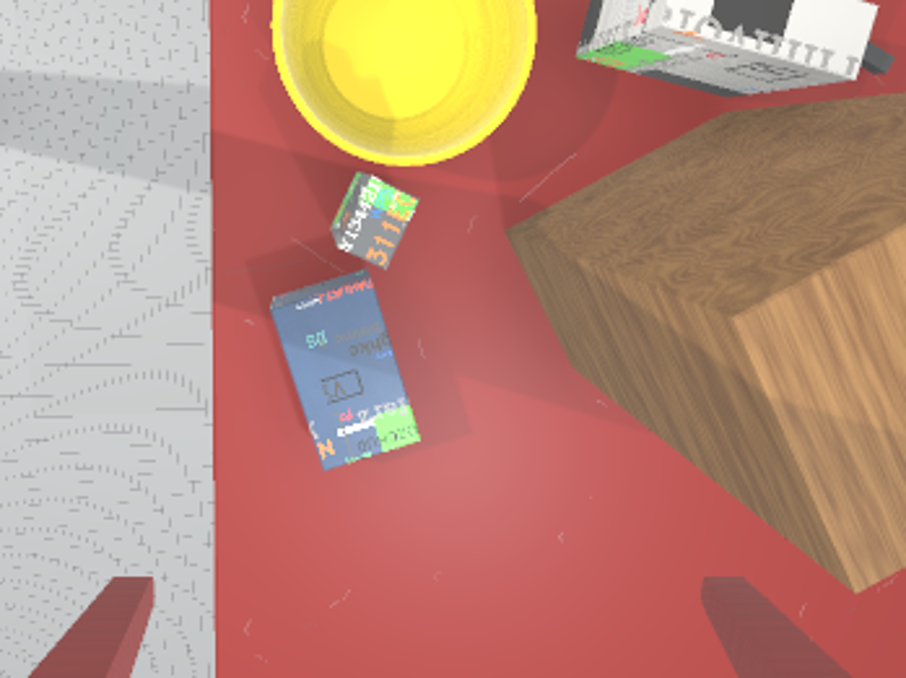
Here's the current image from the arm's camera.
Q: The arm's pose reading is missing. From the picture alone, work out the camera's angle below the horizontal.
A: 74 deg
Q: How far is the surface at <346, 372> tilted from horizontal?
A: 0 deg
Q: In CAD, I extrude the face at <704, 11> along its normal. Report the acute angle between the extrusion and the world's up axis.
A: 0 deg
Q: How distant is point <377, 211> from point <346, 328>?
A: 8.7 cm
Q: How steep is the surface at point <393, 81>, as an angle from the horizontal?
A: 0 deg
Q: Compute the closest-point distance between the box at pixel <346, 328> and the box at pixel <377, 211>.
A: 1.2 cm
